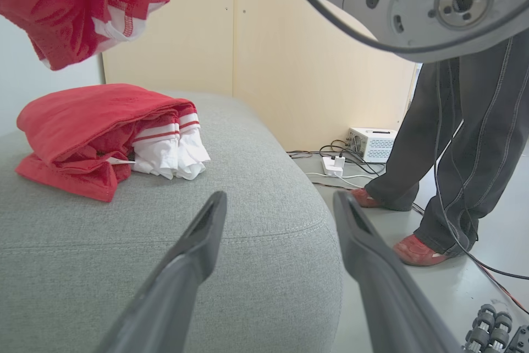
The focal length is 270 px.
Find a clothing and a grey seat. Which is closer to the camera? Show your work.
Clothing: pixel (489, 81), depth ≈ 60.8 cm
Grey seat: pixel (49, 293), depth ≈ 20.7 cm
Comparison: 20.7 < 60.8
Closer: grey seat
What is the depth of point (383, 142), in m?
1.638
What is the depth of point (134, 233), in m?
0.228
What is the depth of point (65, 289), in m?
0.209
